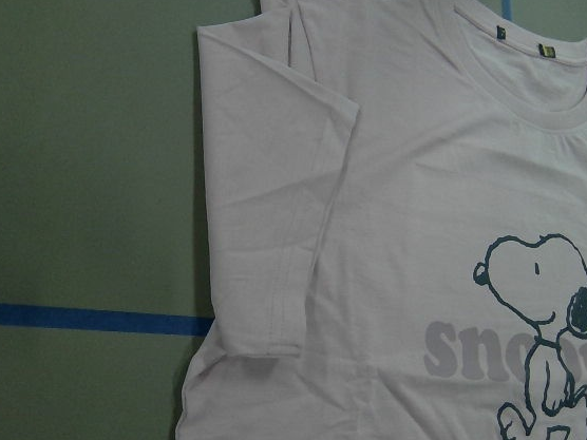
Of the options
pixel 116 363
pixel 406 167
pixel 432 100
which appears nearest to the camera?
pixel 116 363

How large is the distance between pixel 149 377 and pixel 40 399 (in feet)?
0.163

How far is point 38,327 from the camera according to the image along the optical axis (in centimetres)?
23.9

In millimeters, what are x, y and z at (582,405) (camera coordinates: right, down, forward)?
(212, 137, 351)

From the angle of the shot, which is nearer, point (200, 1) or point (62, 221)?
point (62, 221)

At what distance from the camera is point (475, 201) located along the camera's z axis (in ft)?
1.176

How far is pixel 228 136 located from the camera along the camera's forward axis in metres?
0.298

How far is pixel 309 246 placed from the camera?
0.983 feet

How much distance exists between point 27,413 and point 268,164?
0.594ft

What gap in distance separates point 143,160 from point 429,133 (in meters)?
0.202

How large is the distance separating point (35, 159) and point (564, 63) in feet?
1.403

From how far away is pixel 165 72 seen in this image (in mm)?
293

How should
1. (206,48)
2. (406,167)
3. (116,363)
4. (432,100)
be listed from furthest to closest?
(432,100) → (406,167) → (206,48) → (116,363)

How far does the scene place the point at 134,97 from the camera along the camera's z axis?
28.3 cm

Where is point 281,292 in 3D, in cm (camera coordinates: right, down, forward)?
(-0.7, 4.2, 28.0)

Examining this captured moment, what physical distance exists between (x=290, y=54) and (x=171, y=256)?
0.158 meters

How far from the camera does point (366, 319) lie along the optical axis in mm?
303

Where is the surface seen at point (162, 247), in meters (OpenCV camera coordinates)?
(-0.072, 0.015, 0.270)

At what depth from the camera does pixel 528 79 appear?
0.410 metres

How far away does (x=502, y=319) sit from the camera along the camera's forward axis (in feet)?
1.123

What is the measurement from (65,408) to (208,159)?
150 mm

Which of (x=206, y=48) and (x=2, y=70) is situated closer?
(x=2, y=70)

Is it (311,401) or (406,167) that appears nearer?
(311,401)
